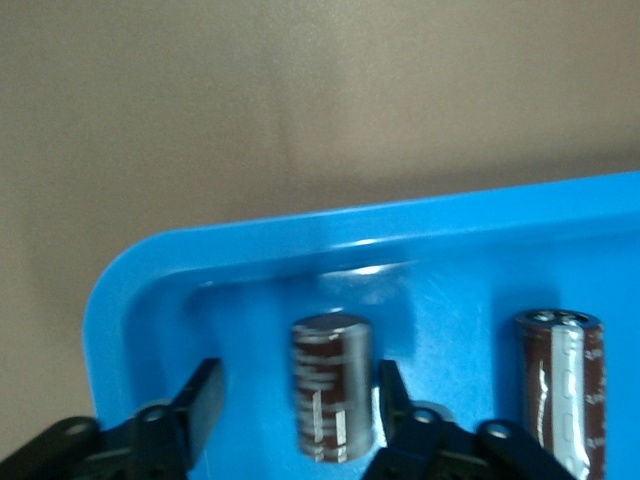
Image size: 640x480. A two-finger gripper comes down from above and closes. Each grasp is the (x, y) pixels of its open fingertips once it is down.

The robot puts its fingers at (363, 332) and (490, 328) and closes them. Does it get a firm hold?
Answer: No

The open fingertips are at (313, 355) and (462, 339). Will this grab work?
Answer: No

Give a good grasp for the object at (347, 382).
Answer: [[267, 386], [396, 376]]

